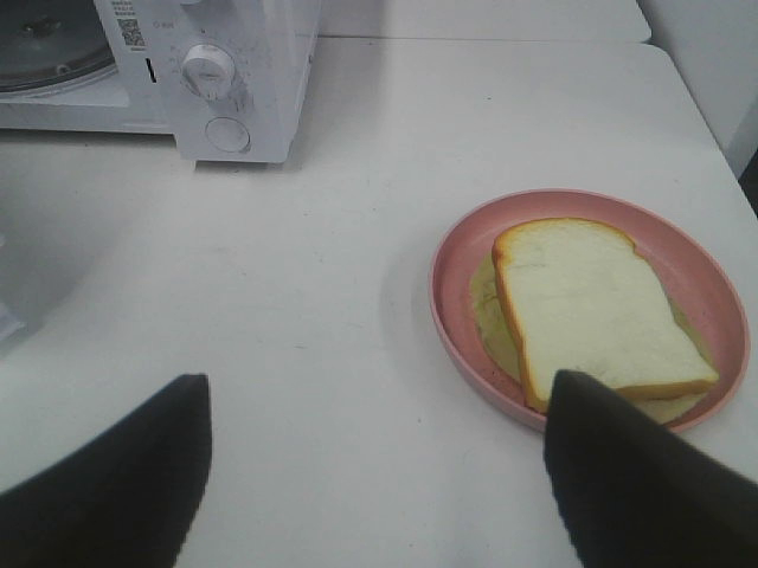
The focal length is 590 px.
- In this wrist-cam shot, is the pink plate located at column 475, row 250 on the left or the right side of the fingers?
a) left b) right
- b
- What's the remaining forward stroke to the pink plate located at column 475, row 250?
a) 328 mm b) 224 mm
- a
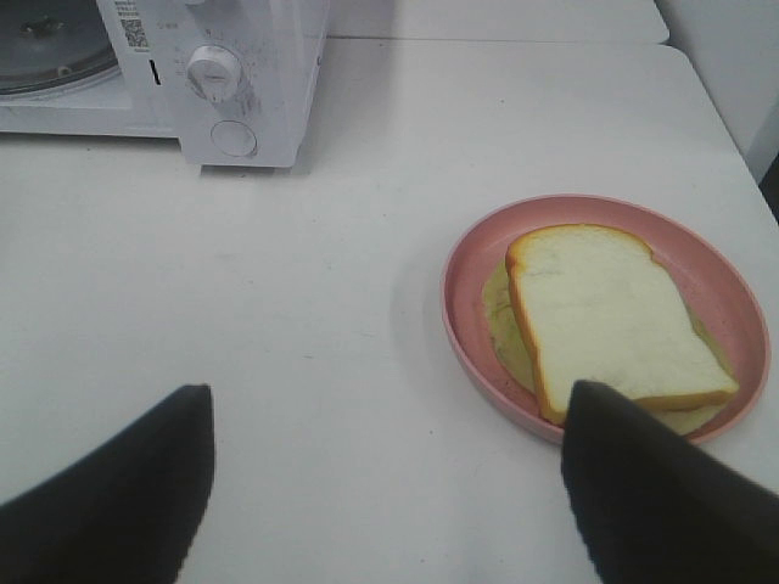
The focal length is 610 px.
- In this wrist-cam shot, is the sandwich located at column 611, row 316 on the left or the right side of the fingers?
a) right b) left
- a
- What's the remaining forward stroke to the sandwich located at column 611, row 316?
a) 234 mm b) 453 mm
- a
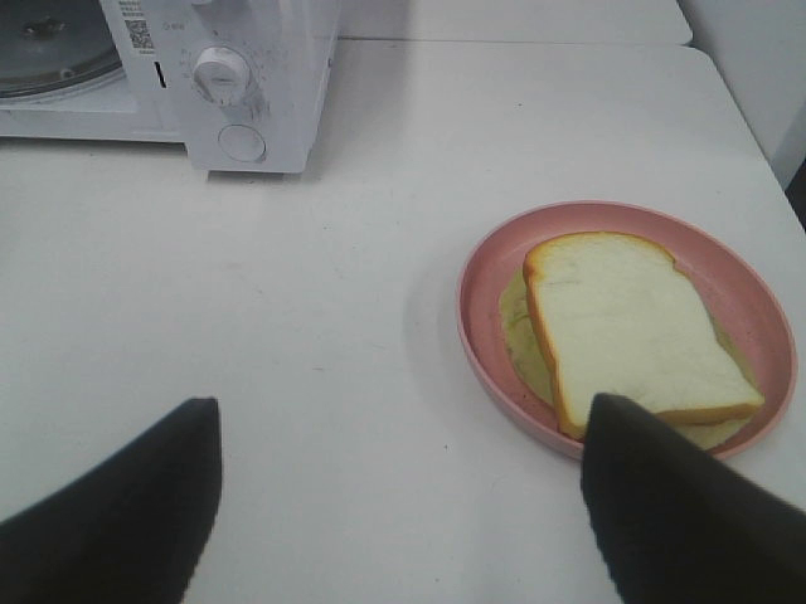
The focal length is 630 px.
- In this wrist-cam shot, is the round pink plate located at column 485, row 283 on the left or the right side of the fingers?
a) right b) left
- a
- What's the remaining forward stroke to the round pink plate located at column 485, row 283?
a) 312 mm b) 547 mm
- a
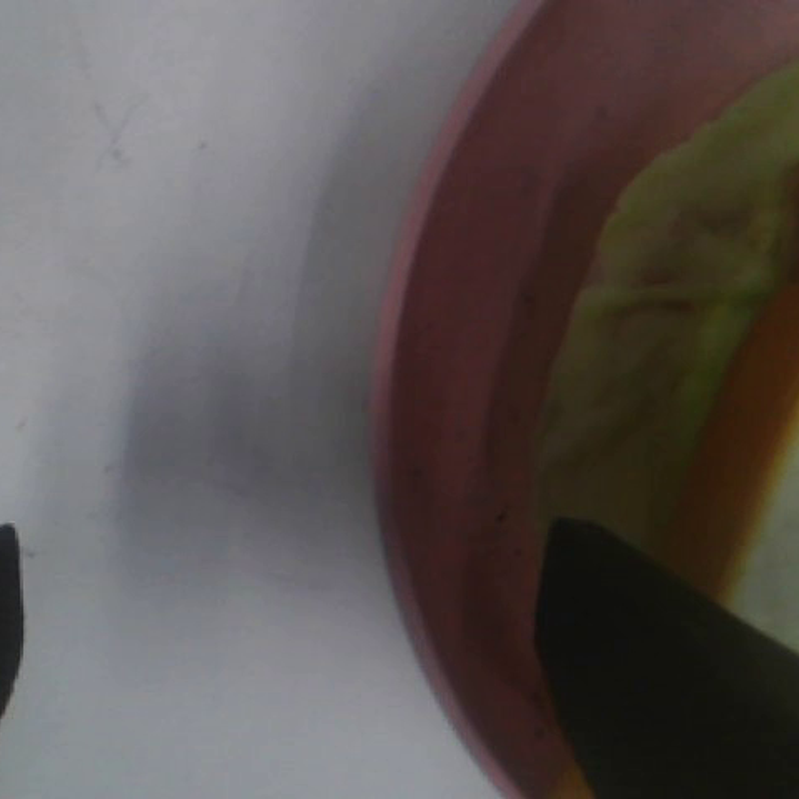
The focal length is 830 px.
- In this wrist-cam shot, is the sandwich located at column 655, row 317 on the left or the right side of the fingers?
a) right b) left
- a
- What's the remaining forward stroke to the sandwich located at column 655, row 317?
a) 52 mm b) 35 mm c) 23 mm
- b
